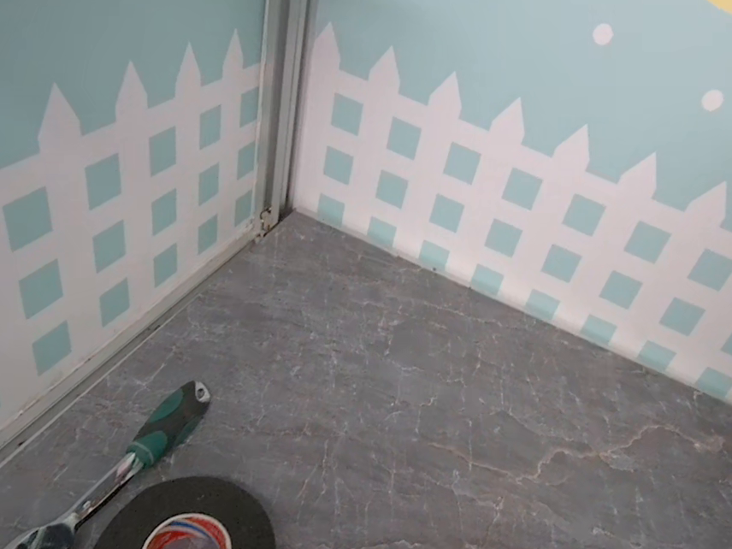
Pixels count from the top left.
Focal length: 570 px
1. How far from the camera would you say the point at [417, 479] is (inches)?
about 14.5 inches
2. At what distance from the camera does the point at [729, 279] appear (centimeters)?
about 48.4 centimeters
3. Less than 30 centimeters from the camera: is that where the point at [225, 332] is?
nope
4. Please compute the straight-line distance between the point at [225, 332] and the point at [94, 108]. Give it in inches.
about 6.5 inches
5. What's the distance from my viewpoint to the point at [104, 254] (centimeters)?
about 42.1 centimeters
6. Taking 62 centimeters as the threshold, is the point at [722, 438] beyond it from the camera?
nope
